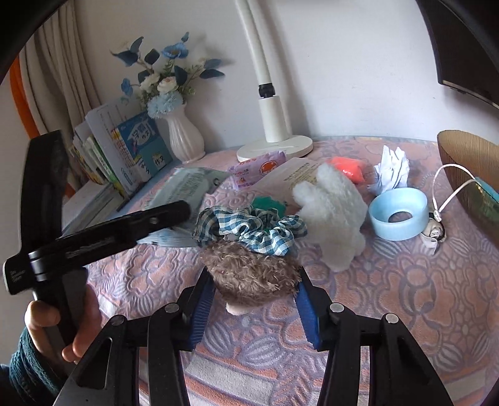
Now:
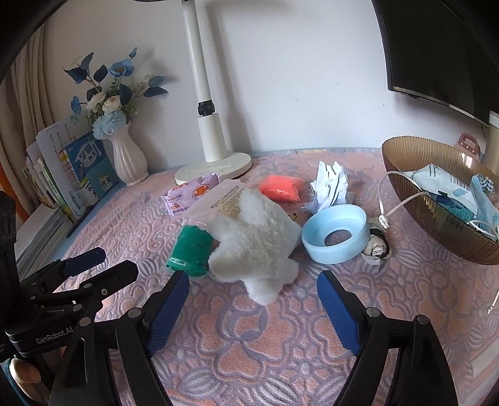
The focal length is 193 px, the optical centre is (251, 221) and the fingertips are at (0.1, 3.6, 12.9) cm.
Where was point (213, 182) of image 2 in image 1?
[280, 160]
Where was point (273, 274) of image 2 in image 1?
[349, 241]
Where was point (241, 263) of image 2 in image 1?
[326, 224]
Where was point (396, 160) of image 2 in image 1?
[451, 152]
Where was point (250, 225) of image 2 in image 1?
[331, 193]
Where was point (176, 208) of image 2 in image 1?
[242, 182]
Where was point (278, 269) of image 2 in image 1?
[354, 236]
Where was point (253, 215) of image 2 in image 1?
[333, 184]
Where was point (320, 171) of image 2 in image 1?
[384, 155]
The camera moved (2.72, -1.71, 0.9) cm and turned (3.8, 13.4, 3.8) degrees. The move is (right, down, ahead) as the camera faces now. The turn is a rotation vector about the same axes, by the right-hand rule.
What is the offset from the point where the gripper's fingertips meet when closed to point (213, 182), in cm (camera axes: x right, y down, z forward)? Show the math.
Same point in image 1: (280, 160)
Lens distortion: too large to triangulate
Estimated depth ≈ 27.3 cm
Right of the camera ≈ -5.5 cm
Down from the camera ≈ -5.6 cm
Offset = (right, down, depth) − fingertips = (-5.5, -5.6, 27.3) − (0.1, 3.6, 12.9) = (-5.6, -9.2, 14.4) cm
Is that point where the fingertips would close? no
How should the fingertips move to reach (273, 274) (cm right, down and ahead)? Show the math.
Same point in image 1: (349, 241)
Lens distortion: too large to triangulate
Estimated depth ≈ 14.1 cm
Right of the camera = (x − centre x) × depth / focal length = (273 − 251) × 14.1 / 193 = 1.6 cm
Down from the camera = (y − centre y) × depth / focal length = (274 − 221) × 14.1 / 193 = 3.9 cm
Offset = (right, down, depth) − fingertips = (1.6, 3.9, 14.1) − (0.1, 3.6, 12.9) = (1.5, 0.3, 1.2) cm
Is that point where the fingertips would close? maybe
